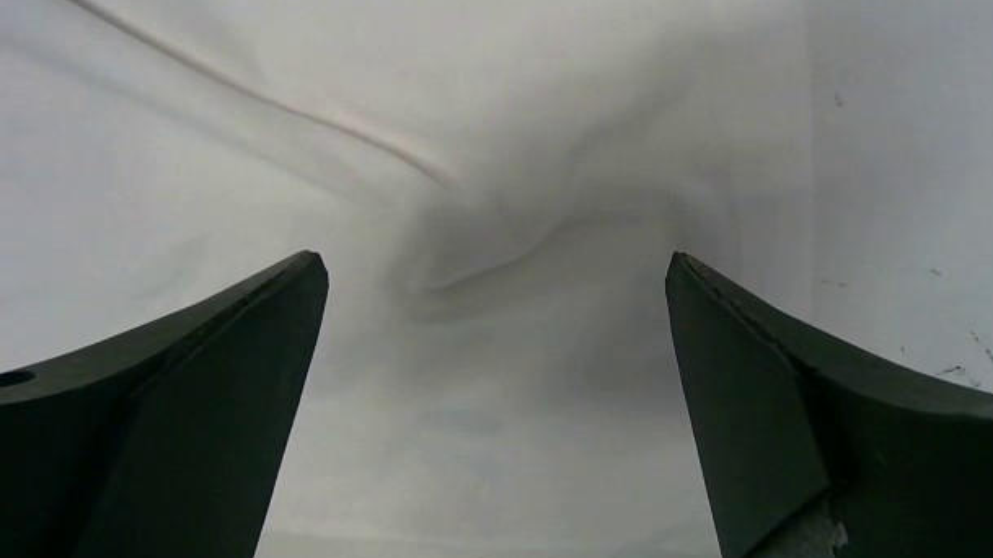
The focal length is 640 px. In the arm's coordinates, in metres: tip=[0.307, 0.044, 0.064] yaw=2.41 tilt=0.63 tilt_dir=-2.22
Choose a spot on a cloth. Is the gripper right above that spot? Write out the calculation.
Cloth: pixel (498, 51)
Spot straight below the gripper: (512, 208)
Gap right in the picture: about -0.004 m
Gap up in the picture: about 0.048 m
Picture right, in the arm's axes = (cos(yaw), sin(yaw)) = (cos(2.41), sin(2.41)) = (-0.744, 0.668)
Picture up, in the arm's axes = (-sin(yaw), cos(yaw)) = (-0.668, -0.744)
Move = gap right * picture right + gap up * picture up = -0.004 * (-0.744, 0.668) + 0.048 * (-0.668, -0.744) = (-0.029, -0.038) m
New position = tip + move = (0.307, 0.044) + (-0.029, -0.038) = (0.278, 0.006) m
Distance to move = sqrt((-0.029)^2 + (-0.038)^2) = 0.048 m
Lined up (within 0.02 m)? 0.048 >= 0.02, so no
